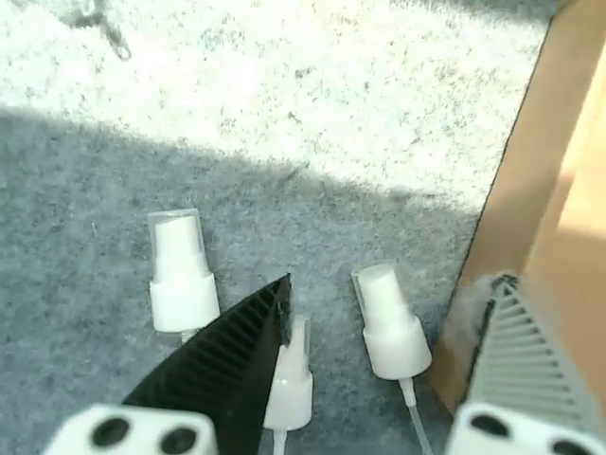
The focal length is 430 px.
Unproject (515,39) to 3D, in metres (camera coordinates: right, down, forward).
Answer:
(0.078, -0.069, 0.158)

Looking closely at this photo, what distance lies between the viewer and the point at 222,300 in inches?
6.63

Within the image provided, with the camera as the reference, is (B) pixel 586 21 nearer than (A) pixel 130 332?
Yes

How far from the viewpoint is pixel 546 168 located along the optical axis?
0.131 m

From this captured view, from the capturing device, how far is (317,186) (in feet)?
0.536

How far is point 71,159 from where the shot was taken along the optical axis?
161 millimetres

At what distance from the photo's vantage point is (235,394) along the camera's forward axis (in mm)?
89

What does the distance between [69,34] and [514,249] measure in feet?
0.561

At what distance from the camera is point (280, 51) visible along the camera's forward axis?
157mm

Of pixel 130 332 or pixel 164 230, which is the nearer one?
pixel 164 230

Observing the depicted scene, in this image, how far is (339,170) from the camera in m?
0.163

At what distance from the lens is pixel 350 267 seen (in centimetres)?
16.8

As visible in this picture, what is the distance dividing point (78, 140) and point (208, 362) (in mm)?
108

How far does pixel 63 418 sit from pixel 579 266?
21.4 centimetres

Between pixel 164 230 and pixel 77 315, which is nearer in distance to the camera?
pixel 164 230

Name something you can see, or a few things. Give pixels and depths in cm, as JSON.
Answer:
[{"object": "box wall", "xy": [530, 171], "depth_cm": 14.0}, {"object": "capped bottle", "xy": [181, 275], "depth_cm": 14.4}]

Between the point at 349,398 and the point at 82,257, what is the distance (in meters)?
0.119

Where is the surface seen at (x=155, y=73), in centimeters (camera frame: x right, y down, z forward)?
(-5.4, -5.6, 15.7)
